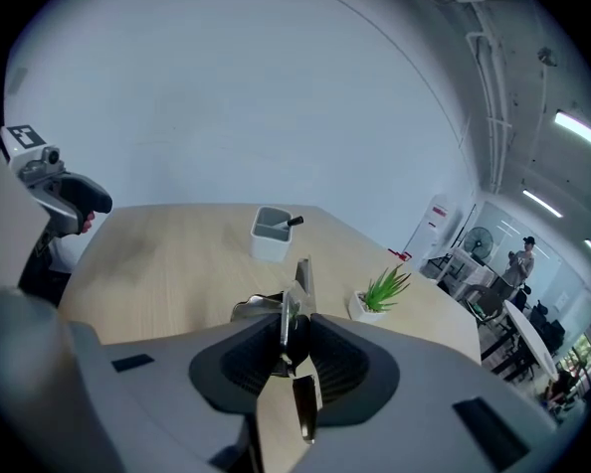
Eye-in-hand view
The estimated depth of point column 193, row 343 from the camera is 5 cm.
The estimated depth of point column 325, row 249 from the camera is 49 cm.
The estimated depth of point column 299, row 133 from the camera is 73 cm.
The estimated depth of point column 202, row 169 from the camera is 64 cm.
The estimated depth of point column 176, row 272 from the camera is 25 cm.
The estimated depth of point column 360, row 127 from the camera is 82 cm.
